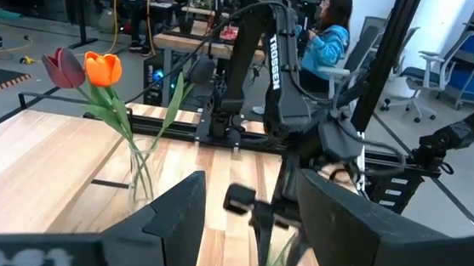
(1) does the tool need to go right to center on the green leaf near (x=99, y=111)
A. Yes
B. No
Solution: B
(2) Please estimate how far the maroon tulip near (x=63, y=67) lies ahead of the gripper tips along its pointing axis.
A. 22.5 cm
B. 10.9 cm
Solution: A
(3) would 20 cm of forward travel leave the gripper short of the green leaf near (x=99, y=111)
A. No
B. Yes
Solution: B
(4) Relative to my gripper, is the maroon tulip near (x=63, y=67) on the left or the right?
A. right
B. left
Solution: B
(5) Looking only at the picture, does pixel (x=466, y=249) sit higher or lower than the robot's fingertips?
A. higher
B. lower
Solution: B
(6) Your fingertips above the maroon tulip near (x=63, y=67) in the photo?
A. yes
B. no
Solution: B
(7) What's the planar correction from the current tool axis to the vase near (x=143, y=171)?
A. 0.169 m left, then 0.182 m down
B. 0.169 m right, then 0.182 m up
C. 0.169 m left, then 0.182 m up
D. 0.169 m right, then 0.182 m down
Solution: A
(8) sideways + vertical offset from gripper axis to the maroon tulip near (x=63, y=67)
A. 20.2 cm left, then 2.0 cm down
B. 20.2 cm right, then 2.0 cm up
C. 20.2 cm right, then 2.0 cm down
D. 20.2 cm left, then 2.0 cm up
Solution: D
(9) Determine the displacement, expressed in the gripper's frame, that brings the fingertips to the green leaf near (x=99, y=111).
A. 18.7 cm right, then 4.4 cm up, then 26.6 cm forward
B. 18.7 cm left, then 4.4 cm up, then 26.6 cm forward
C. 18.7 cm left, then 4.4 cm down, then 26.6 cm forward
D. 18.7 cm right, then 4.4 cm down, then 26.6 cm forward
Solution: C
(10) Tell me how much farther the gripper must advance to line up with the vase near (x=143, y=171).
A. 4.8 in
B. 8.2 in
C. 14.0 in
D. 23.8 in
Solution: C
